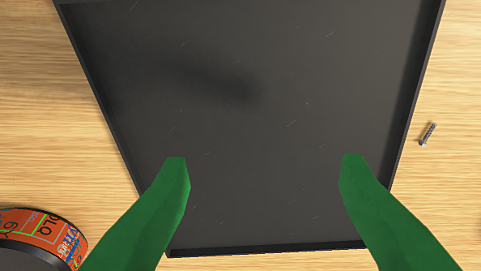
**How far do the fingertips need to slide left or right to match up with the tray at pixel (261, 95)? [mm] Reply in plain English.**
Something like 1 millimetre left.

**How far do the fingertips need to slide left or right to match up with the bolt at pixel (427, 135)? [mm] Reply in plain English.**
Something like 111 millimetres right.

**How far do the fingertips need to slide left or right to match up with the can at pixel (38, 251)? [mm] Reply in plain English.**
Something like 168 millimetres left.

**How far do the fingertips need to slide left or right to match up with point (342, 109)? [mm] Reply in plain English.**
Something like 51 millimetres right.

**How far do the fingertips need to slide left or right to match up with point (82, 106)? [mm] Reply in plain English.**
Something like 114 millimetres left.

